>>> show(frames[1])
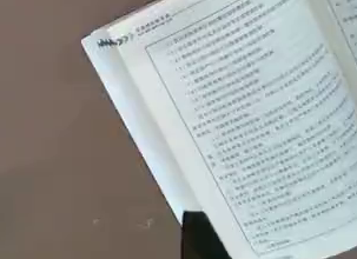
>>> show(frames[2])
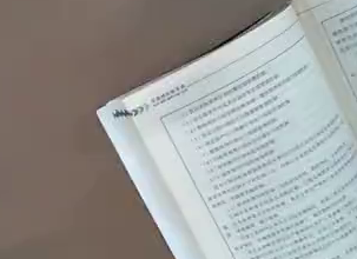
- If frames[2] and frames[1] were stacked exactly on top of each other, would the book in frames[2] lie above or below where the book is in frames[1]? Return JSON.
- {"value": "below"}
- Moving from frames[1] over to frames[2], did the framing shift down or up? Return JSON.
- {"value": "up"}
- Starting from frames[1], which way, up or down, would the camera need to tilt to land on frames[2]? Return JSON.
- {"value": "up"}
